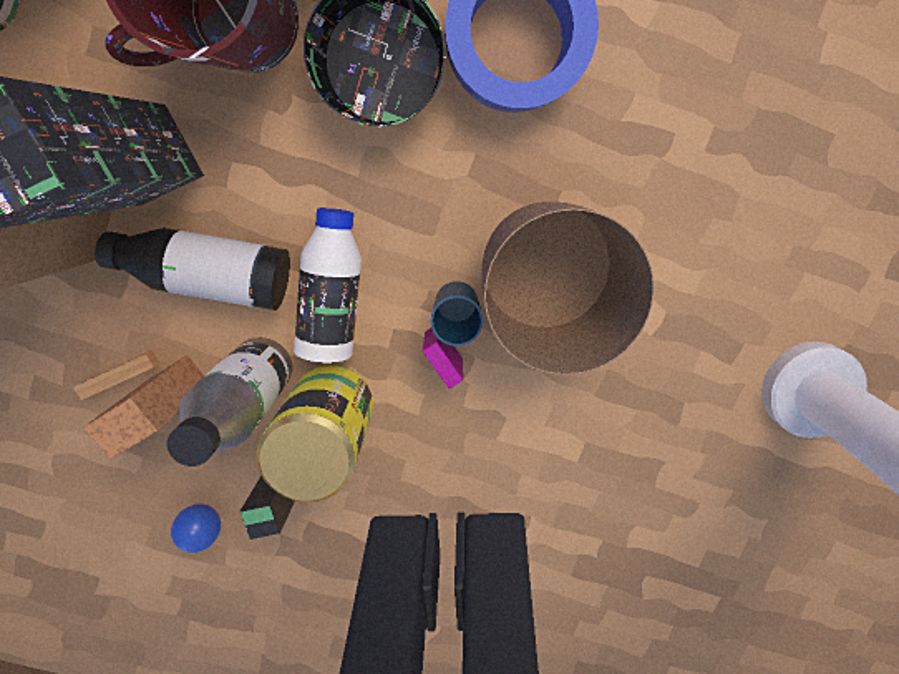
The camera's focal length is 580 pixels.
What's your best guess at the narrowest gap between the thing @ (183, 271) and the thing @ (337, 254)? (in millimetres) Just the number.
14
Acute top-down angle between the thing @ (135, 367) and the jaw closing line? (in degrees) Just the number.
22
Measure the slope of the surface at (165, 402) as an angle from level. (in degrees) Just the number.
90
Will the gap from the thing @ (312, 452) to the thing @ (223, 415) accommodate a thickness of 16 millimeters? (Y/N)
N
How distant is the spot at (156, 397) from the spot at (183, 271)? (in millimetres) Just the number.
102
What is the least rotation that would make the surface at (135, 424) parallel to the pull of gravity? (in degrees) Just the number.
89
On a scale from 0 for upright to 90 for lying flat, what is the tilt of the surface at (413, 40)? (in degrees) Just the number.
90
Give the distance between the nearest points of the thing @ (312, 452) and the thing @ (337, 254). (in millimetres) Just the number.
19
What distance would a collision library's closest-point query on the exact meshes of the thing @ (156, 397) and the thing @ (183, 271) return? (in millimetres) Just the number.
64
